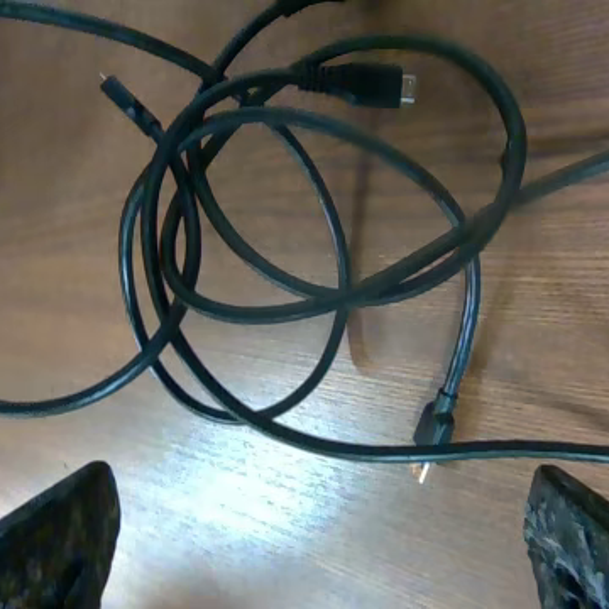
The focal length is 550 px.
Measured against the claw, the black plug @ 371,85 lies right.
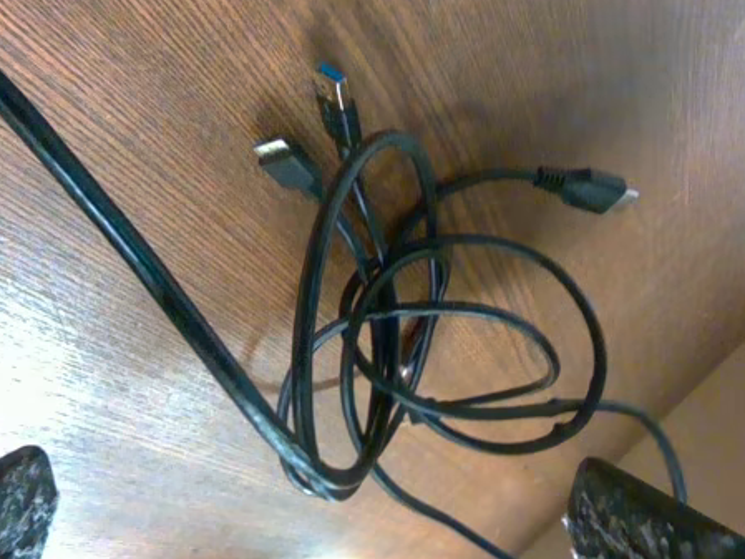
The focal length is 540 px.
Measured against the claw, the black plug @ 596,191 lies right.
